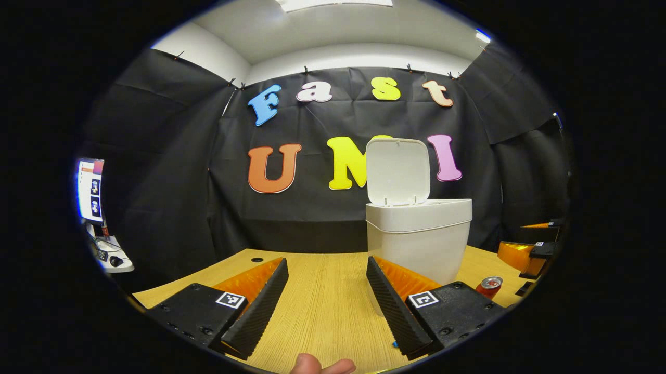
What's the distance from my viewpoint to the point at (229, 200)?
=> 77.3 centimetres.
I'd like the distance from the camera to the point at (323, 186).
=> Estimated at 83.1 centimetres.
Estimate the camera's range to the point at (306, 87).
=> The point at (306, 87) sits about 90.8 centimetres away.
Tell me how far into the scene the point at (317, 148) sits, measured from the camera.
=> Its depth is about 86.5 centimetres.
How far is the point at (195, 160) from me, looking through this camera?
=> Approximately 67.1 centimetres.
